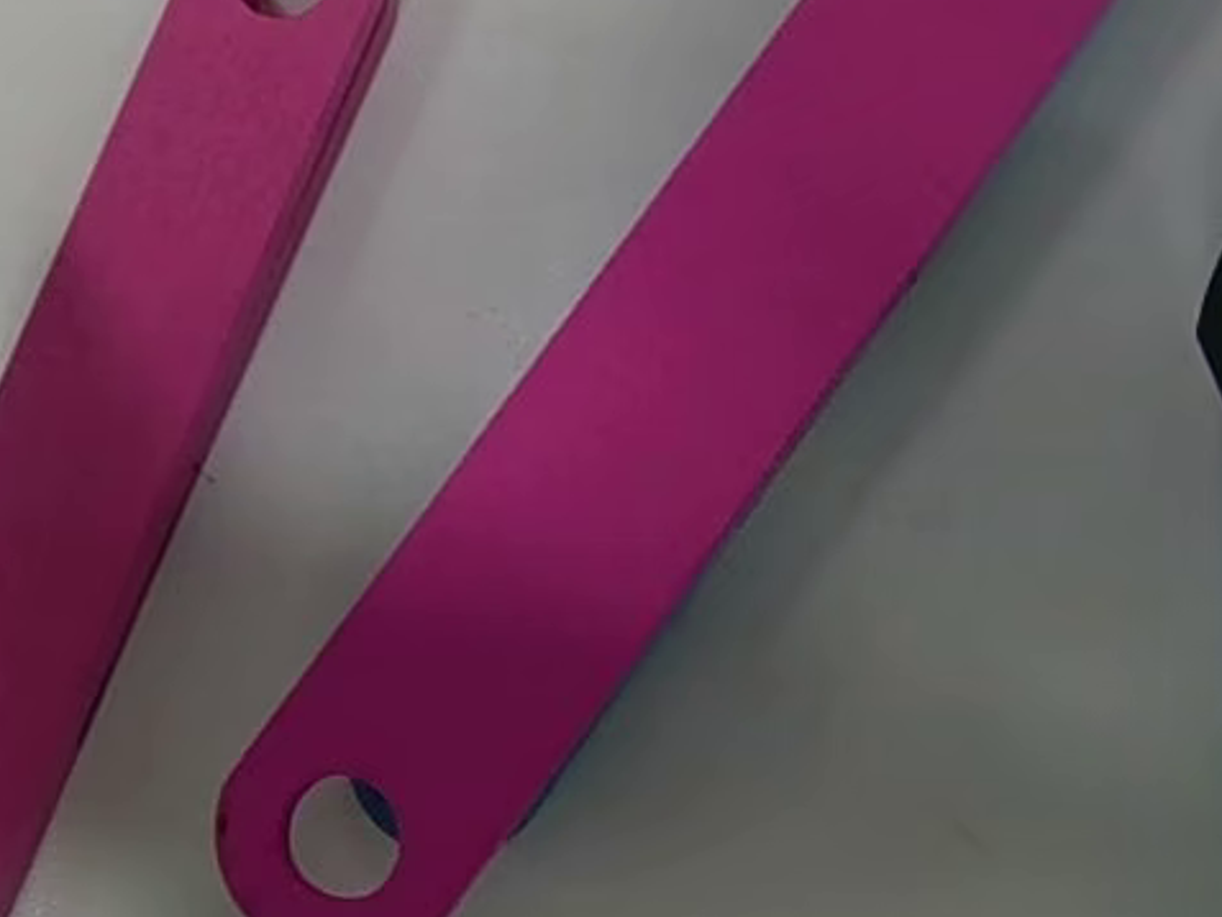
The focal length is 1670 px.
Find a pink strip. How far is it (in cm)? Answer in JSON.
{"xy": [477, 659], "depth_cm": 12.7}
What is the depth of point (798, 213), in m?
0.13
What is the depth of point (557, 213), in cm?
14.6
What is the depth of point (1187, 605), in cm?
13.2
